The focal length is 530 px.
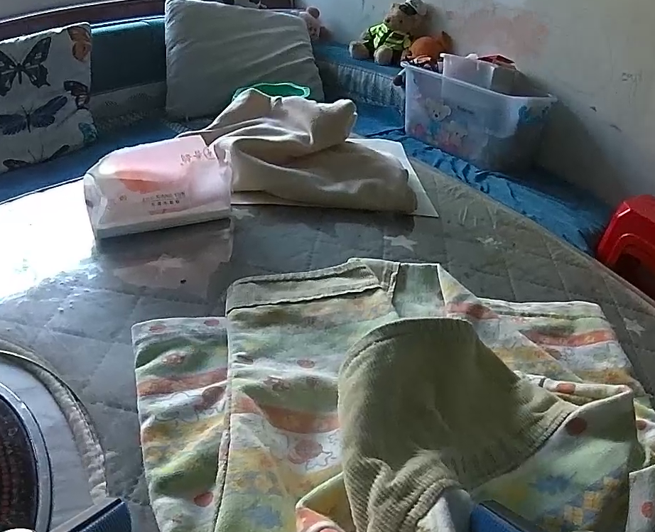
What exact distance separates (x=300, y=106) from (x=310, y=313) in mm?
300

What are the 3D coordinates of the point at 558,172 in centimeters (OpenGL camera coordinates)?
(74.9, 33.5, -161.1)

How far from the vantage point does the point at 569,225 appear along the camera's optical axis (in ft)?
4.202

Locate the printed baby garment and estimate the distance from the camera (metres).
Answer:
[370,431], 0.165 metres

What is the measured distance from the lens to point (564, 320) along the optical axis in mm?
368

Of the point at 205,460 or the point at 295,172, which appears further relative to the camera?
the point at 295,172

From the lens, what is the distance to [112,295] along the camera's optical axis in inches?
14.11

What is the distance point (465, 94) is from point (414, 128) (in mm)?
236

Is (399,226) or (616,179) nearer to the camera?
(399,226)

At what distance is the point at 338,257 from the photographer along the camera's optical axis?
1.396ft

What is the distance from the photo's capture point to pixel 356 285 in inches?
14.86

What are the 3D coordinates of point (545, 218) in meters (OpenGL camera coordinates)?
(0.560, 0.141, -1.289)

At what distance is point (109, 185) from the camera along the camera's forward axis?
1.370 ft

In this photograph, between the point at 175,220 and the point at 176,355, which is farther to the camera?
the point at 175,220

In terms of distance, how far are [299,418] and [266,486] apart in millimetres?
54

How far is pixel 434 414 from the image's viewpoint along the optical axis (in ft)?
0.598

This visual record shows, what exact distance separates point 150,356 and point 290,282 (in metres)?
0.116

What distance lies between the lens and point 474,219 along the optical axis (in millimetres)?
523
